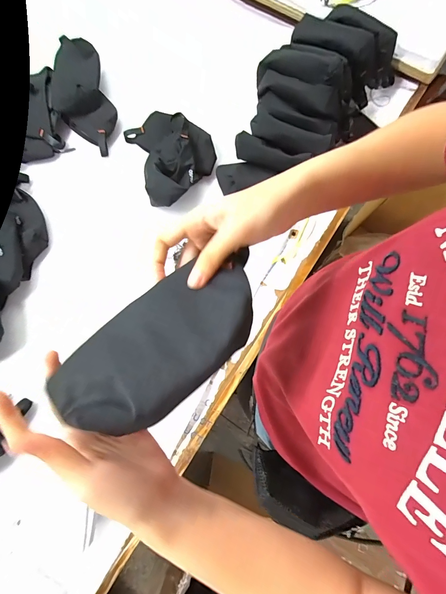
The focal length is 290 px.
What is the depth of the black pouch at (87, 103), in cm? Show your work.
Edge pixels: (63, 35), (102, 156)
Real size ≈ 28.1 cm
Apparent size = √((102 − 63)² + (156 − 35)²) = 127 px
Depth = focal length × real size / apparent size = 290 × 28.1 / 127 = 64.2 cm
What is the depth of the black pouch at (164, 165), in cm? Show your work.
Edge pixels: (155, 111), (187, 191)
Real size ≈ 18.3 cm
Apparent size = √((187 − 155)² + (191 − 111)²) = 86 px
Depth = focal length × real size / apparent size = 290 × 18.3 / 86 = 61.7 cm
